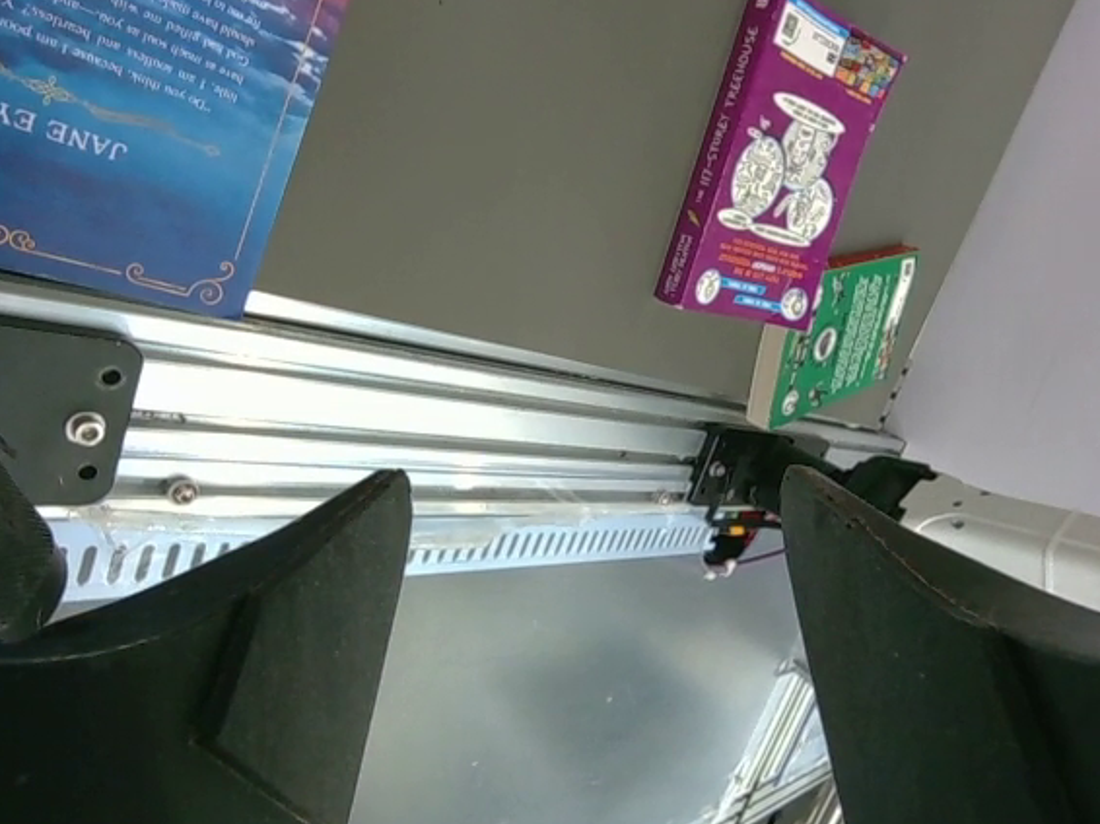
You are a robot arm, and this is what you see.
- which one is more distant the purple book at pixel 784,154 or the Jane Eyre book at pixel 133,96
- the purple book
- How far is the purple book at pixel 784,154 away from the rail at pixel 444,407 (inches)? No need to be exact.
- 11 in
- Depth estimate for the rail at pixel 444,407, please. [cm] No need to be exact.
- 41 cm
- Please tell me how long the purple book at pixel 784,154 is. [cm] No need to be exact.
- 19 cm
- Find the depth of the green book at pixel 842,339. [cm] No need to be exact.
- 65 cm
